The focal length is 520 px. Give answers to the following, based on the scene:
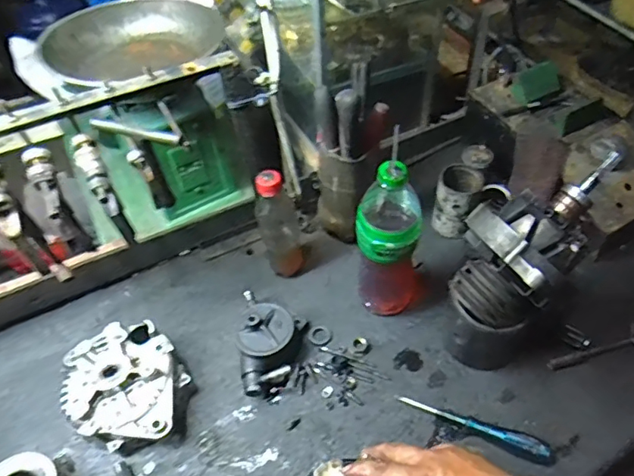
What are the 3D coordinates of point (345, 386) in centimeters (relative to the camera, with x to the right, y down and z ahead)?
(4.0, 19.8, 69.1)

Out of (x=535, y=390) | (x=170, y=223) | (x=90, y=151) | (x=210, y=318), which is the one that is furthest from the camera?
(x=170, y=223)

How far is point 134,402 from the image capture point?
0.64 m

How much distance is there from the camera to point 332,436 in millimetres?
659

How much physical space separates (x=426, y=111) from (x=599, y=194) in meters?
0.35

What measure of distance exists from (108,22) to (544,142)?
711mm

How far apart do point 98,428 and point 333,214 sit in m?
0.41

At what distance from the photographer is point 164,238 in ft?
2.73

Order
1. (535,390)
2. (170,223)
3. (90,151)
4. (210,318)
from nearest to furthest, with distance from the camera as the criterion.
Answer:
(90,151) → (535,390) → (210,318) → (170,223)

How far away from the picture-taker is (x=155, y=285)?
825 mm

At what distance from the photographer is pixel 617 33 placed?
1.57m

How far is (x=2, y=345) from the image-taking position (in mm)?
793

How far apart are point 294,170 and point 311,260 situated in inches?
5.62

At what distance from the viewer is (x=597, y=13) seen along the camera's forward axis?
1582 millimetres

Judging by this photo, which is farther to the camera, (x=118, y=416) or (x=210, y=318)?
(x=210, y=318)

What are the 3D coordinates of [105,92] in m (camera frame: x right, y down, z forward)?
(-0.220, -0.155, 0.590)

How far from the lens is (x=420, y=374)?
69.3 cm

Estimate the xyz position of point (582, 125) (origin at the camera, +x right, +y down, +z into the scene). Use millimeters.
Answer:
(457, -193, 838)

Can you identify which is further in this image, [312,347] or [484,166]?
[484,166]

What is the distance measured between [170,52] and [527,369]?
724 mm

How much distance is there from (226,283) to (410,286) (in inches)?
10.83

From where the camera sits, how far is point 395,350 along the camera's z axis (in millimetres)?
715
